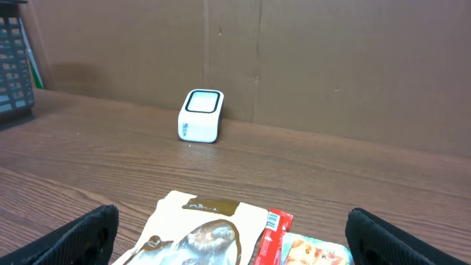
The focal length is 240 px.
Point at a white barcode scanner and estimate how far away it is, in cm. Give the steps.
Position in the image: (200, 117)
Edges: (180, 113), (222, 117)
Apparent size = sqrt((222 - 180)^2 + (117 - 113)^2) = 42 px
Physical size ≈ 9.2 cm
Depth = focal length * physical size / apparent size = 240 * 9.2 / 42 = 52.6 cm
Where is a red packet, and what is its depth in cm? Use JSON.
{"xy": [280, 218], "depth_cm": 33.0}
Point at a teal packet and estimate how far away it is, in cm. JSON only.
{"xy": [306, 250], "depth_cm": 23.7}
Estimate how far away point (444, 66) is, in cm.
46.1
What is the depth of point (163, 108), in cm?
72.3
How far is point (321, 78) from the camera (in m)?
0.547
